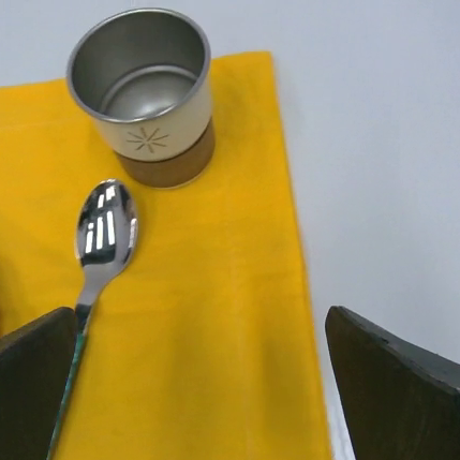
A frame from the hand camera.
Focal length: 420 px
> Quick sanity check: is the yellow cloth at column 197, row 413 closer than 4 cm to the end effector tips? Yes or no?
no
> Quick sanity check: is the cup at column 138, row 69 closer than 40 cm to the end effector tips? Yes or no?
yes
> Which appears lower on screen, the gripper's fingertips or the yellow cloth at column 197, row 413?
the yellow cloth at column 197, row 413
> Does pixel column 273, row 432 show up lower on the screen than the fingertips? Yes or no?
yes
